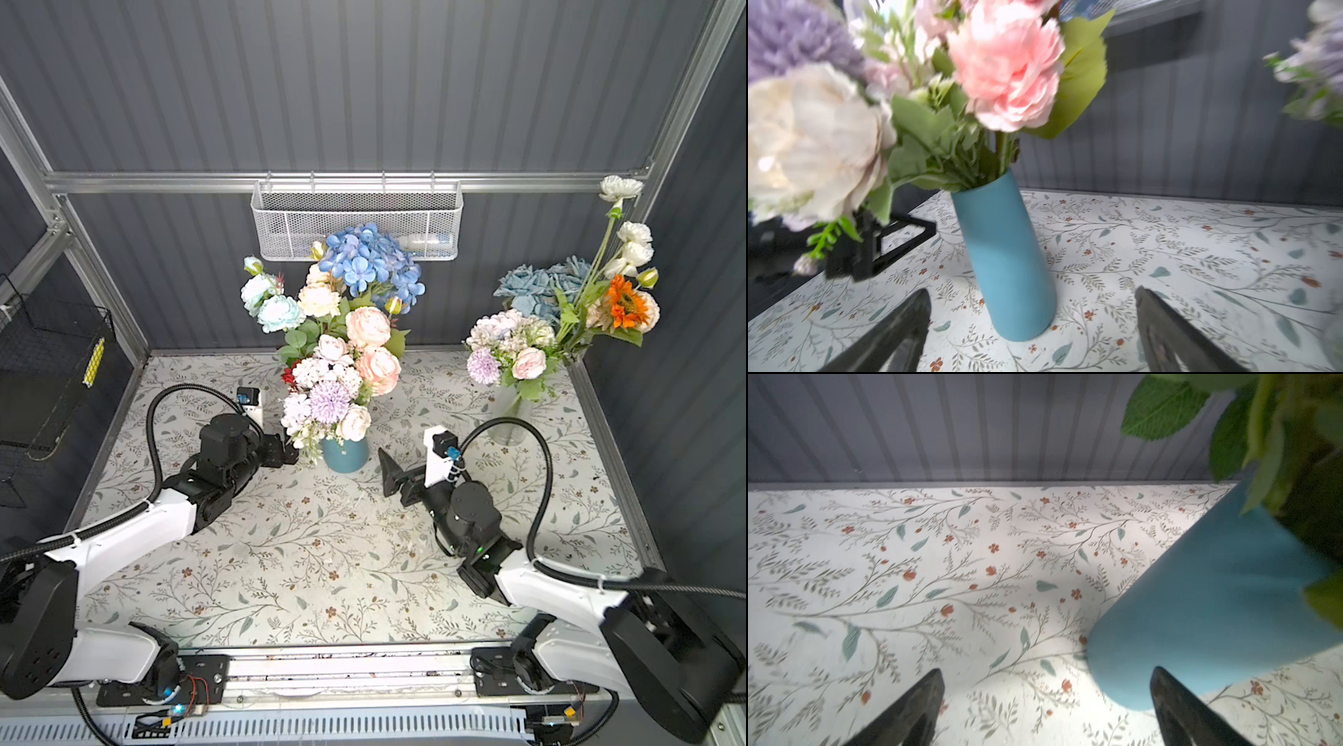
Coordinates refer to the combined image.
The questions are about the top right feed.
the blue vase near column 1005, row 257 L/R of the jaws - left
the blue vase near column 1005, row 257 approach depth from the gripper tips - 11 cm
